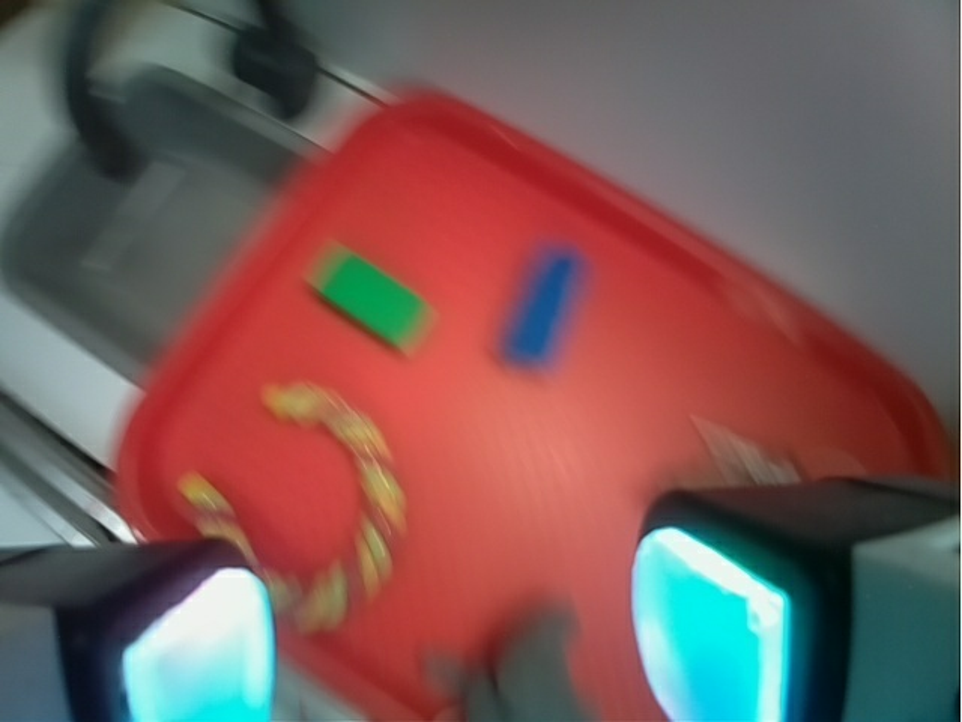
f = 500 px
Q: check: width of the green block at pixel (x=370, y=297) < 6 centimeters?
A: yep
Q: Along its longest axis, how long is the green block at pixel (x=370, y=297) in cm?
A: 6 centimeters
